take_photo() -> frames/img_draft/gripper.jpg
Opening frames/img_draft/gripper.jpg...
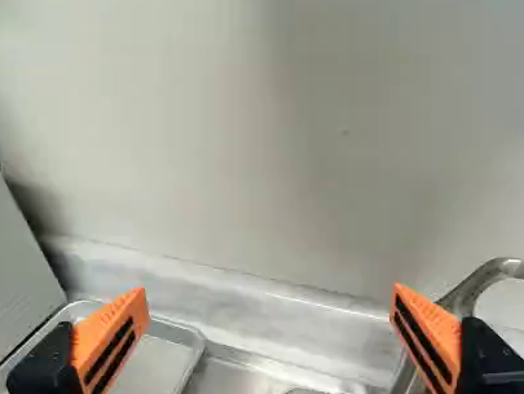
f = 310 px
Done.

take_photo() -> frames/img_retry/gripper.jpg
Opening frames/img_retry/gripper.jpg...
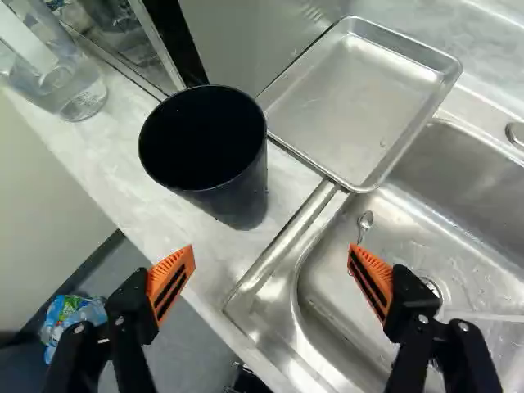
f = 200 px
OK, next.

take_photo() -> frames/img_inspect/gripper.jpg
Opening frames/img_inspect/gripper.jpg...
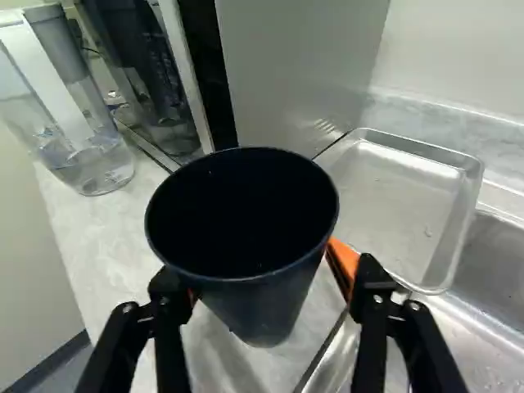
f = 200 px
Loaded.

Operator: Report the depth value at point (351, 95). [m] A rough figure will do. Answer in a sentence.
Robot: It's about 0.35 metres away.
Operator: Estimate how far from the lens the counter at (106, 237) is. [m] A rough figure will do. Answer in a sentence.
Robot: The depth is 0.29 metres.
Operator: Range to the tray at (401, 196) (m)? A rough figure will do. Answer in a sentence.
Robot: It's 0.32 metres away.
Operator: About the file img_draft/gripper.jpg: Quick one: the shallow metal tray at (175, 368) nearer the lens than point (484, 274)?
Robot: Nope
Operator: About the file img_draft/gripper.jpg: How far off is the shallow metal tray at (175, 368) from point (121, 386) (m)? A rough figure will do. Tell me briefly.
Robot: 0.07 metres or so.
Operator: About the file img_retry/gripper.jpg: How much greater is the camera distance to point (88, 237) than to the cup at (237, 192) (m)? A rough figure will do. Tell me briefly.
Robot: 0.83 metres behind.
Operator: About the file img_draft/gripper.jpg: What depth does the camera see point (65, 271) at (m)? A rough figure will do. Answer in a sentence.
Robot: The camera is 0.49 metres from point (65, 271).
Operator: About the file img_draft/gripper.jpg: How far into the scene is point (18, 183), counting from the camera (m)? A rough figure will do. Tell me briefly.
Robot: Roughly 0.47 metres from the viewpoint.
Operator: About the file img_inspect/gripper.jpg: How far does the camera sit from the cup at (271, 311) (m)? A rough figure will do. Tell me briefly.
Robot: About 0.10 metres.
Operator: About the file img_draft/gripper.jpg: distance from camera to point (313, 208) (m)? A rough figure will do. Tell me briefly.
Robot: Looks like 0.34 metres.
